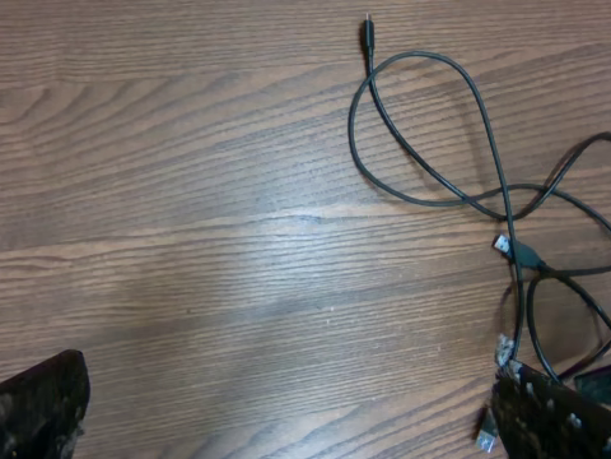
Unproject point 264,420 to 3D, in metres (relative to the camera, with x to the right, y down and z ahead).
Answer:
(-0.032, 0.148, 0.319)

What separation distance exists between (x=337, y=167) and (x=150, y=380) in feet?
0.73

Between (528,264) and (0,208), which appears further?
(528,264)

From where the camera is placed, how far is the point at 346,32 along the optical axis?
1.184 ft

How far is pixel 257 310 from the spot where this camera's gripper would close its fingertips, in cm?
23.5

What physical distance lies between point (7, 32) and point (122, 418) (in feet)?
1.01

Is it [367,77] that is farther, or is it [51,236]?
[367,77]

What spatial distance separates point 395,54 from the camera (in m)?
0.37

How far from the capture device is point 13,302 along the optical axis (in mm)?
297

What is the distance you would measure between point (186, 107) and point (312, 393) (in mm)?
249

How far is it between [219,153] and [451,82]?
0.22 metres

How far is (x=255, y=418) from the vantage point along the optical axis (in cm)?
31.8

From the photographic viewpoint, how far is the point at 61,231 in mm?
307

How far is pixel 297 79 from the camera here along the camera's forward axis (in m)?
0.35

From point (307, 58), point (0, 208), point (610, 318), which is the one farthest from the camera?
point (610, 318)

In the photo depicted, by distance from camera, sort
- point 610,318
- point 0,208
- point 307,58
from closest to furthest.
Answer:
point 0,208
point 307,58
point 610,318

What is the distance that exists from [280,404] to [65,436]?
0.26 m

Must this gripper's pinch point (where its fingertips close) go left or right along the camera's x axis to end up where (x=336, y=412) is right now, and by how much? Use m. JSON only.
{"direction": "right", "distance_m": 0.027}

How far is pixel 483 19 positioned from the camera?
1.262 ft

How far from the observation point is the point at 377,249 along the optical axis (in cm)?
34.7

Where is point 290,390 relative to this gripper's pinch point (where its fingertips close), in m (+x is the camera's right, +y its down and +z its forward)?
(-0.009, 0.093, 0.229)

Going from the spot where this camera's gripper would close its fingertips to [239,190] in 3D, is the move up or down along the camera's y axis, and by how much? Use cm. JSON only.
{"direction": "up", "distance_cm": 6.5}

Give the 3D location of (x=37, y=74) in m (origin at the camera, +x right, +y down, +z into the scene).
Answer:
(-0.208, -0.120, 0.315)

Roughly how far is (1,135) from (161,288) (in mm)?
167

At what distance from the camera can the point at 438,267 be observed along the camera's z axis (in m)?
0.35

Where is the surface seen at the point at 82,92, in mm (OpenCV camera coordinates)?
(-175, -107, 319)
